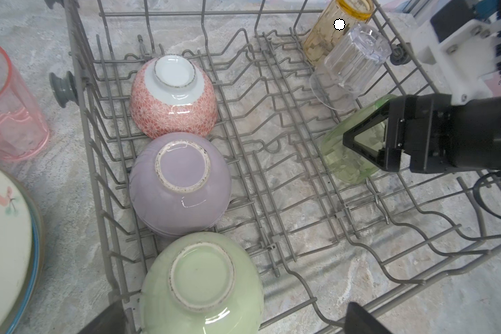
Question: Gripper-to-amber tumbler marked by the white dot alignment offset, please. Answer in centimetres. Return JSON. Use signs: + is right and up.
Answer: {"right_cm": 16.8, "up_cm": 14.0}

